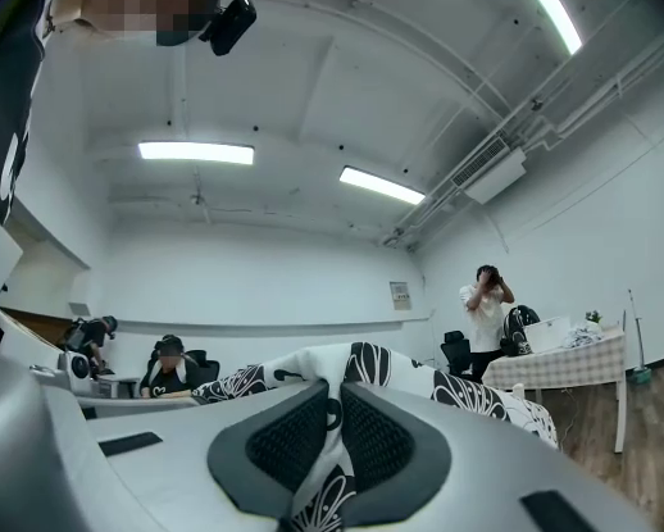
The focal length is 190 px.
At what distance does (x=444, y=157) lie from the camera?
246.9 centimetres

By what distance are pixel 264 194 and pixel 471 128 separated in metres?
3.117

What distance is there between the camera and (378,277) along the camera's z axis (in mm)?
3469

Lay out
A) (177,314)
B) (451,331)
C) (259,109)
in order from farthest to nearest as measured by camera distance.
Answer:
(451,331) > (177,314) > (259,109)

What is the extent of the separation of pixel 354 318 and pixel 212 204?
275.5 cm

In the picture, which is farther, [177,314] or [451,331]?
[451,331]

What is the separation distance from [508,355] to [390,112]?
111.84 inches

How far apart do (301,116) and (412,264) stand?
334.4 cm

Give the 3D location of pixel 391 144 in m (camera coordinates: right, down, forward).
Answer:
(0.782, -1.645, 2.314)

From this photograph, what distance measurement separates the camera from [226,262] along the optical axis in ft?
8.580

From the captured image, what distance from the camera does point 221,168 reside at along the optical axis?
2277 millimetres

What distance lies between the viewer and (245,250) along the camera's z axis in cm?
279.4

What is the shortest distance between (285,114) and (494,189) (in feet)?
9.636

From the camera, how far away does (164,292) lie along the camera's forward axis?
2122mm

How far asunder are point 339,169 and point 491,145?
2.009m

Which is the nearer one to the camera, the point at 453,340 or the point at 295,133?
the point at 295,133

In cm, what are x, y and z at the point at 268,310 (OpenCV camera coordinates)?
(-88.3, 61.4, 255.6)

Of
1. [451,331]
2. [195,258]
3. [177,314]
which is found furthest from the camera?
[451,331]

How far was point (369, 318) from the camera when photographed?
3063 mm

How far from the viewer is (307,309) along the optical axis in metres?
2.760

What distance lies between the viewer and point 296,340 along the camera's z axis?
8.538ft

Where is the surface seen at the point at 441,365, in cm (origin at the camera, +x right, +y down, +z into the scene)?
(208.2, 187.2, 305.7)

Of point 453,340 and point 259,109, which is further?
point 453,340
